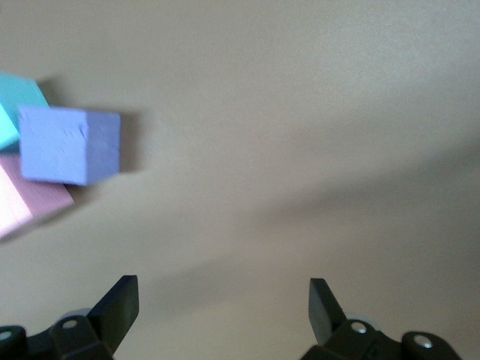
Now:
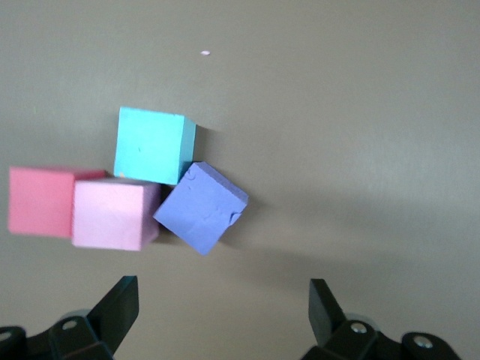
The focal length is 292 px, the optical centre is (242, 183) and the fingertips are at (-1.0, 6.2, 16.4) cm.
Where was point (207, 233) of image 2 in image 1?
[73, 162]
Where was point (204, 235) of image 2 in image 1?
[72, 165]
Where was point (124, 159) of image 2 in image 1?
out of view
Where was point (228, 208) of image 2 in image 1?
[73, 125]
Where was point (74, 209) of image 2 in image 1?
out of view
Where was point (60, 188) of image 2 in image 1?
out of view
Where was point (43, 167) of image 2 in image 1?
out of view
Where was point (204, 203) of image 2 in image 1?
[53, 135]
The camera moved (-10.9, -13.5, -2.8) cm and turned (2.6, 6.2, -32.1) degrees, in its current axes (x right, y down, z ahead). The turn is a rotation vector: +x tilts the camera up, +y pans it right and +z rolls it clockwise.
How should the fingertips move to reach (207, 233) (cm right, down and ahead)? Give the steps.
In image 1: (73, 162)
Lens distortion: small
With the camera's turn undone = (73, 162) rotated by (-2.6, -6.2, 32.1) degrees = (68, 73)
Shift in y = 73 - 233 = -160 px
Pixels from centre = 73 - 183 = -110 px
Depth = (focal length × move down - pixels from centre × move ahead) / shift = (292 × (-13.5) - (-110) × (-2.8)) / (-160) = (-3942 - 308) / (-160) = -4250 / (-160) = 26.6 cm
Right of the camera = (x - centre x) × depth / focal length = (207 - 242) × 26.6 / 292 = -3.2 cm
Down from the camera = (y - centre y) × depth / focal length = (233 - 183) × 26.6 / 292 = 4.6 cm
From the fingertips = (right, down, depth) - fingertips = (-3.2, 4.6, 26.6) - (-1.0, 6.2, 16.4) = (-2.2, -1.6, 10.2) cm
Between the fingers? no
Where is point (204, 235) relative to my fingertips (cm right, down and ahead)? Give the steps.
In image 1: (72, 165)
Lens distortion: small
With the camera's turn undone = (72, 165) rotated by (-2.6, -6.2, 32.1) degrees = (65, 75)
Shift in y = 75 - 235 = -160 px
Pixels from centre = 75 - 183 = -108 px
Depth = (focal length × move down - pixels from centre × move ahead) / shift = (292 × (-13.5) - (-108) × (-2.8)) / (-160) = (-3942 - 302.4) / (-160) = -4244.4 / (-160) = 26.5 cm
Right of the camera = (x - centre x) × depth / focal length = (204 - 242) × 26.5 / 292 = -3.4 cm
Down from the camera = (y - centre y) × depth / focal length = (235 - 183) × 26.5 / 292 = 4.7 cm
From the fingertips = (right, down, depth) - fingertips = (-3.4, 4.7, 26.5) - (-1.0, 6.2, 16.4) = (-2.4, -1.5, 10.1) cm
Between the fingers? no
